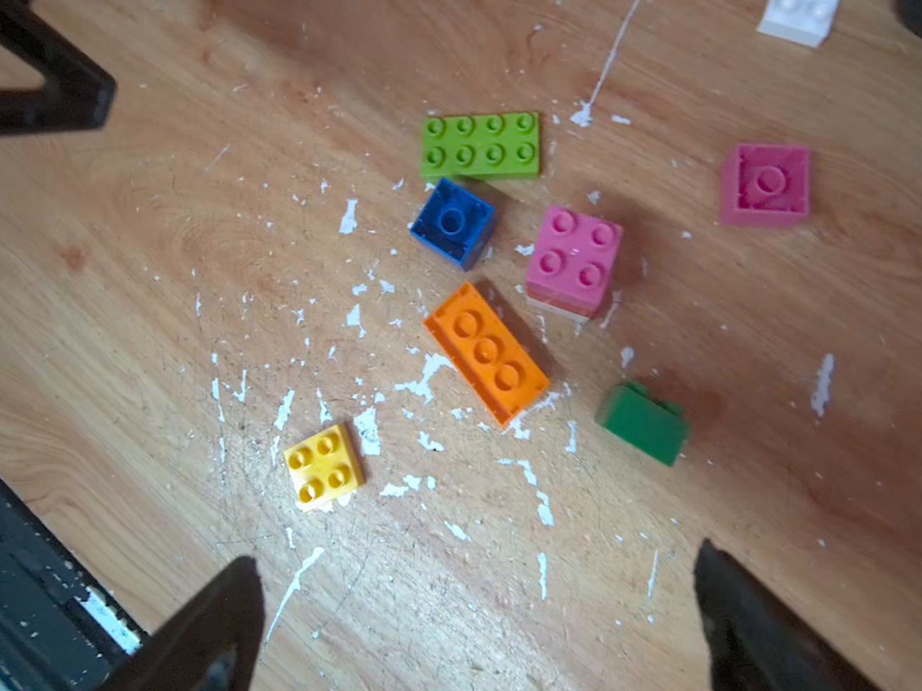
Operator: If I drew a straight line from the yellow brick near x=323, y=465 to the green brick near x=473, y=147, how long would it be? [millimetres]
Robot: 174
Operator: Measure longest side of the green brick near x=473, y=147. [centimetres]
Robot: 6.3
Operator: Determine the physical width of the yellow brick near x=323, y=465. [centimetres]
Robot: 3.4
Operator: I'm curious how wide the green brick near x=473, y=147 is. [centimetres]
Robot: 3.3
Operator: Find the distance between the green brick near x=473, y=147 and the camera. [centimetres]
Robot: 25.4
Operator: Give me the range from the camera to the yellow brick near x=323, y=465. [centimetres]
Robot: 23.9
